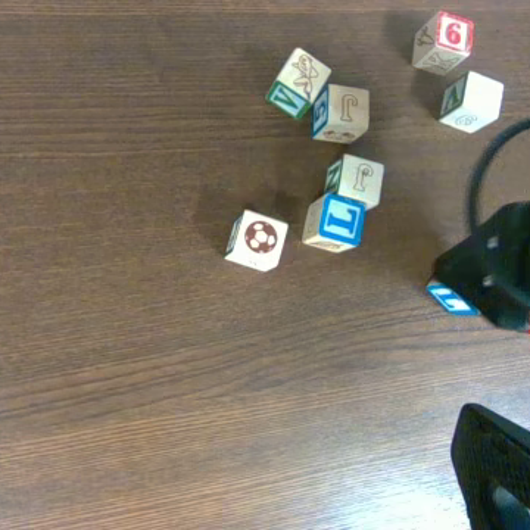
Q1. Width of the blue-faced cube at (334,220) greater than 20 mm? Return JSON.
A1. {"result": true}

